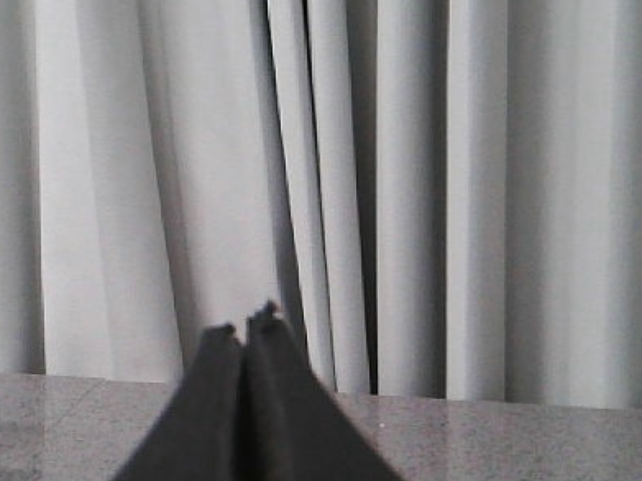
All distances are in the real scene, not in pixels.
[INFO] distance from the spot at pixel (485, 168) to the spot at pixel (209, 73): 26 cm.
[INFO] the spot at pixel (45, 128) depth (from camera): 70 cm.
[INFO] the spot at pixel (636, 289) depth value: 69 cm.
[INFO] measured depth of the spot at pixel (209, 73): 72 cm.
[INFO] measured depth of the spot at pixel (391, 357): 72 cm.
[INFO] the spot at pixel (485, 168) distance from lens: 69 cm.
